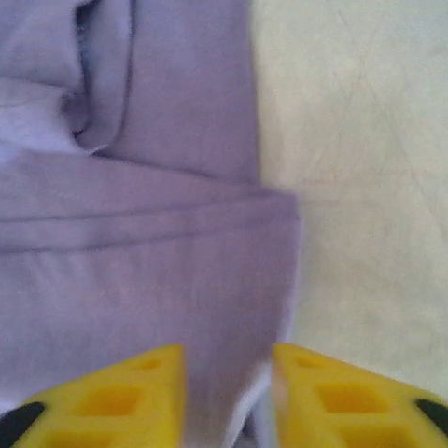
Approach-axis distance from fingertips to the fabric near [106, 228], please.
5.3 cm
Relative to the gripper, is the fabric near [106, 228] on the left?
yes
